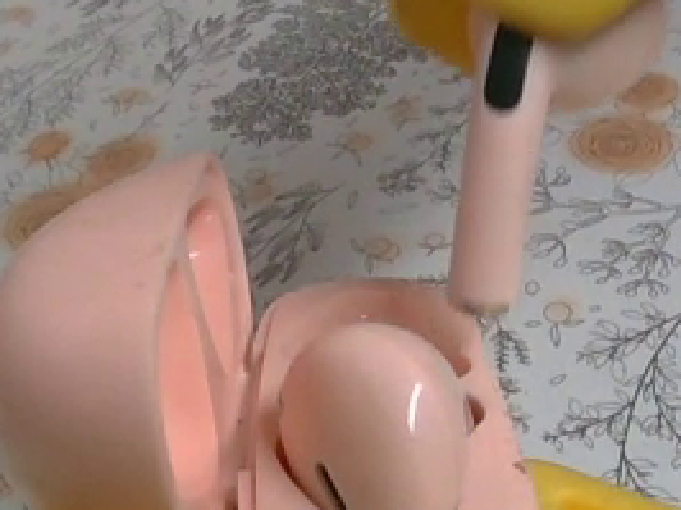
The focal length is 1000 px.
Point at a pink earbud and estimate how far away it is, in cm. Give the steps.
Position in the image: (372, 403)
Opposite edges: (280, 434), (467, 434)
Apparent size = 467 - 280 = 187 px
Physical size ~ 1.2 cm
Depth = focal length * physical size / apparent size = 1000 * 1.2 / 187 = 6.4 cm
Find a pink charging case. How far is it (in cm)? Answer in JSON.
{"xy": [129, 365], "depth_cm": 5.7}
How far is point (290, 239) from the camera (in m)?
0.36
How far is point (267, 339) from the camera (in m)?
0.08
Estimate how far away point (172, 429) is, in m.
0.06
